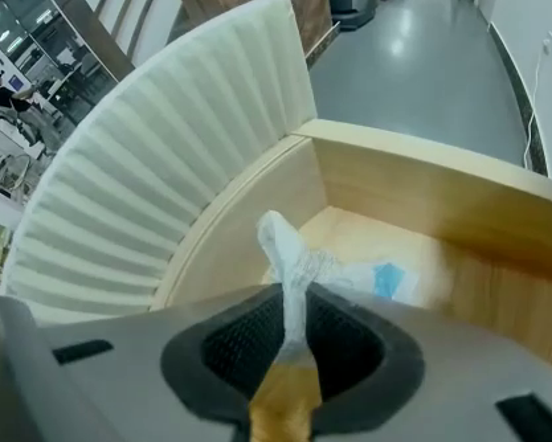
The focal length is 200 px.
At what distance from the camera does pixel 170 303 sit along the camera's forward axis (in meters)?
0.104

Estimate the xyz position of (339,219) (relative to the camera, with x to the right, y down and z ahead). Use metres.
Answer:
(0.060, -0.001, 0.185)

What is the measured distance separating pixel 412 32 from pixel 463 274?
192.2 cm

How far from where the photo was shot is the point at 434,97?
72.3 centimetres

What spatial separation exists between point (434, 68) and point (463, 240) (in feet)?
4.567

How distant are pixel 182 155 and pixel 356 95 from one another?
3.650 ft

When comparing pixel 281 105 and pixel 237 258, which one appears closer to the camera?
pixel 281 105

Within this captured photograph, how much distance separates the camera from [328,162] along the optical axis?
0.122 meters

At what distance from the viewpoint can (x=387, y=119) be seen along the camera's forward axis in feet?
2.544

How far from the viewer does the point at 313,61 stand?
40.79 inches

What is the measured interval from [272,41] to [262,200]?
0.288ft

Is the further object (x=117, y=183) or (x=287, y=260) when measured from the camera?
(x=287, y=260)

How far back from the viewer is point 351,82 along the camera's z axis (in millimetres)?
914

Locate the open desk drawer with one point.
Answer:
(497, 250)

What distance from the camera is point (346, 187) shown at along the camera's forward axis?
14.2cm

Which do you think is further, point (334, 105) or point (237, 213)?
point (334, 105)

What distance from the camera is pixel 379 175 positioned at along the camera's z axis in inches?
4.23

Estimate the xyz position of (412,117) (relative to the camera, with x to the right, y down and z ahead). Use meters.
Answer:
(0.645, -0.478, 0.737)
